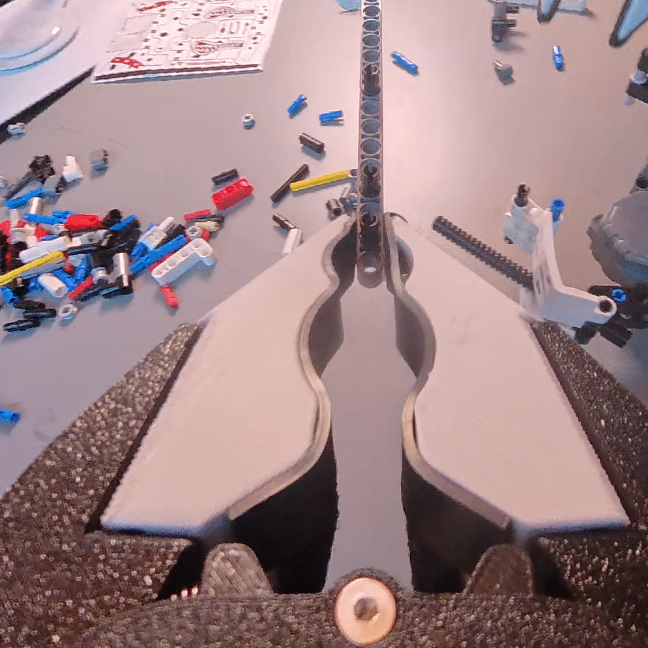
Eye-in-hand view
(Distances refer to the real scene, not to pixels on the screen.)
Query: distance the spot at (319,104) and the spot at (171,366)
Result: 289 mm
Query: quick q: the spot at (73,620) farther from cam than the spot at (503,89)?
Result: No
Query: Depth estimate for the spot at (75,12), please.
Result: 454 mm
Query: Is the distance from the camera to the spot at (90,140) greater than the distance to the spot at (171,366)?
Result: Yes
